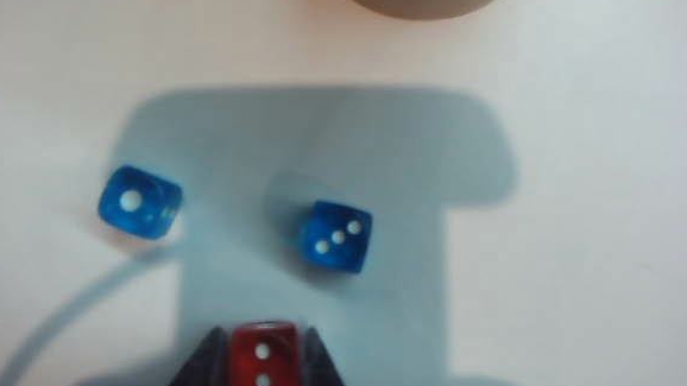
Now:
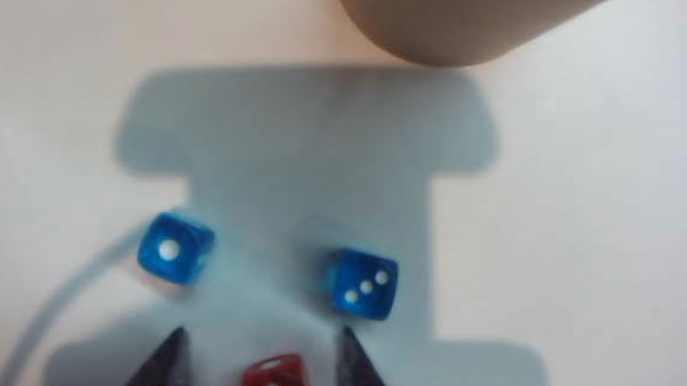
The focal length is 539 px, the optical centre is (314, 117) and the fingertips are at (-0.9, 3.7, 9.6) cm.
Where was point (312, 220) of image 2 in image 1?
[283, 176]
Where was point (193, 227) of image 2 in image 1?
[158, 180]
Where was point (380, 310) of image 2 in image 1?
[353, 263]
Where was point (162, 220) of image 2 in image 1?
[124, 170]
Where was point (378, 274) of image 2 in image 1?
[350, 224]
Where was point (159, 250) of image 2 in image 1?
[120, 201]
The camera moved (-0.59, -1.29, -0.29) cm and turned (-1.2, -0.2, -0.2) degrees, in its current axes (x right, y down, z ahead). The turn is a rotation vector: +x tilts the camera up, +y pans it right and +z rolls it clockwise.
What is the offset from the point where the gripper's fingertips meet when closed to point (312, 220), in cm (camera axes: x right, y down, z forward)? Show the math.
Same point in image 1: (283, 176)
Lens distortion: small
Corrected for the turn = (283, 176) rotated by (1.2, 0.2, 0.2) degrees = (285, 164)
Disparity in y = 164 - 220 = -56 px
Pixels from centre = 164 - 117 = 47 px
Depth = (focal length · move down - pixels from centre · move ahead) / disparity = (539 · (-1.29) - 47 · (-0.29)) / (-56) = (-695.31 - (-13.63)) / (-56) = -681.68 / (-56) = 12.2 cm
Right of the camera = (x - centre x) · depth / focal length = (312 - 314) · 12.2 / 539 = 0.0 cm
Down from the camera = (y - centre y) · depth / focal length = (220 - 117) · 12.2 / 539 = 2.3 cm
Offset = (right, down, depth) - fingertips = (0.0, 2.3, 12.2) - (-0.9, 3.7, 9.6) = (0.9, -1.4, 2.6) cm
Between the fingers? no
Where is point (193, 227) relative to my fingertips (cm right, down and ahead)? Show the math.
Same point in image 1: (158, 180)
Lens distortion: small
Corrected for the turn = (158, 180) rotated by (1.2, 0.2, 0.2) degrees = (160, 168)
Disparity in y = 168 - 227 = -59 px
Pixels from centre = 168 - 117 = 51 px
Depth = (focal length · move down - pixels from centre · move ahead) / disparity = (539 · (-1.29) - 51 · (-0.29)) / (-59) = (-695.31 - (-14.79)) / (-59) = -680.52 / (-59) = 11.5 cm
Right of the camera = (x - centre x) · depth / focal length = (193 - 314) · 11.5 / 539 = -2.6 cm
Down from the camera = (y - centre y) · depth / focal length = (227 - 117) · 11.5 / 539 = 2.3 cm
Offset = (right, down, depth) - fingertips = (-2.6, 2.3, 11.5) - (-0.9, 3.7, 9.6) = (-1.7, -1.4, 1.9) cm
Between the fingers? no
